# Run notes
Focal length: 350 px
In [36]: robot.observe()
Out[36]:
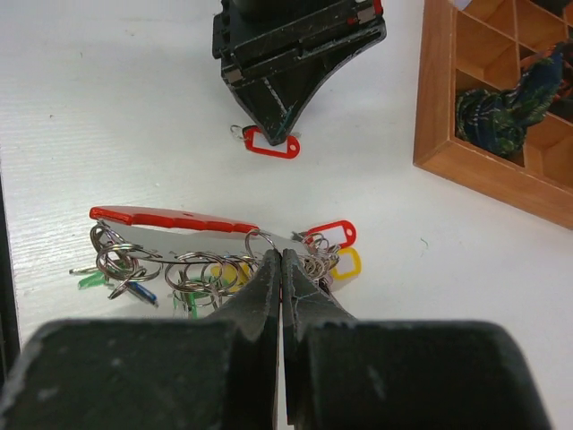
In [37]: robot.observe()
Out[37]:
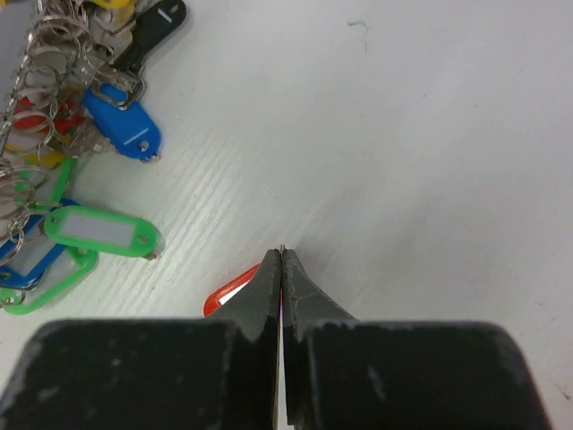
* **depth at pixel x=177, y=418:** 2.9cm
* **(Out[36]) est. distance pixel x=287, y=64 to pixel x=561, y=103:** 31.4cm
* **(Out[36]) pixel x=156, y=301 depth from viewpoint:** 22.3cm
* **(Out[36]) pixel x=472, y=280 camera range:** 31.6cm
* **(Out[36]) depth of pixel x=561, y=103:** 35.0cm
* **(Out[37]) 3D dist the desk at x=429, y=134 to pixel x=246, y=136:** 9.2cm
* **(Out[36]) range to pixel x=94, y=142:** 24.8cm
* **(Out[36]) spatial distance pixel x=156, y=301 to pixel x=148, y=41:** 21.2cm
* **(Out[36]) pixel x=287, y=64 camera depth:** 20.4cm
